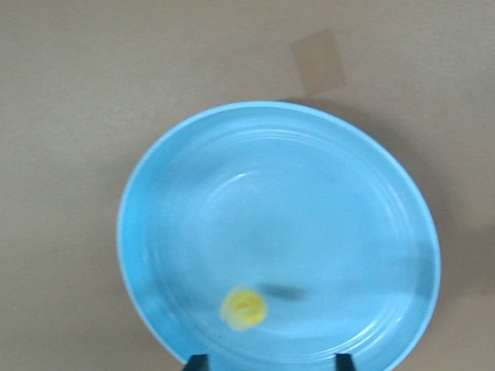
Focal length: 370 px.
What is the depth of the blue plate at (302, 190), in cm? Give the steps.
True size ≈ 19.5 cm
Edge pixels: (140, 161), (417, 340)
Size in the image = √((417 − 140)² + (340 − 161)²) = 330 px
Distance = focal length × true size ÷ size in the image = 370 × 19.5 ÷ 330 = 21.9 cm
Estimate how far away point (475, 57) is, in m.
0.187
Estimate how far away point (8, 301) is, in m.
0.306
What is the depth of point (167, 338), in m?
0.258
